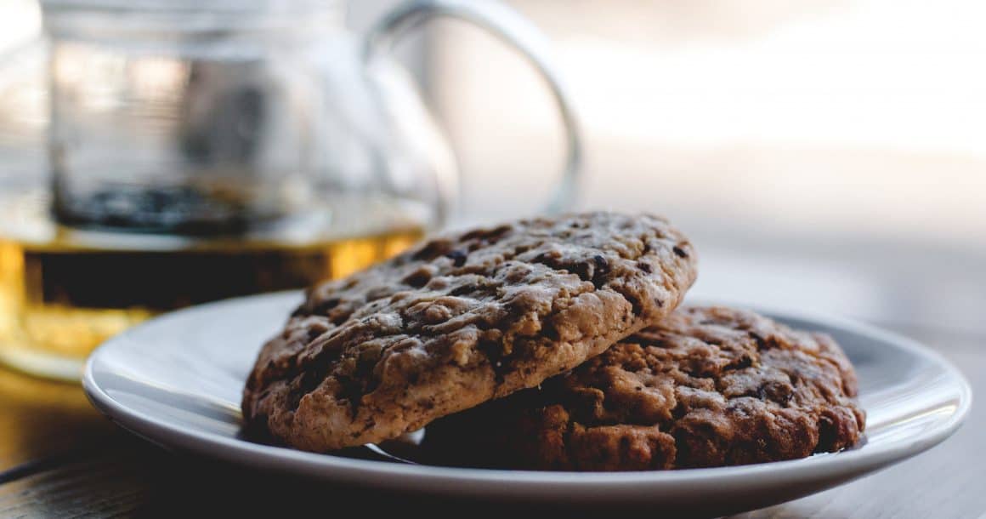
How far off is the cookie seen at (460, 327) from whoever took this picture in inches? 12.8
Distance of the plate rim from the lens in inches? 11.4
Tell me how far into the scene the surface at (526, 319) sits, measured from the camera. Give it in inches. 12.6
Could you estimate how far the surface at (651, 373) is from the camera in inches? 13.6
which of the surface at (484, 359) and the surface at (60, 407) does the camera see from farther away surface at (60, 407)
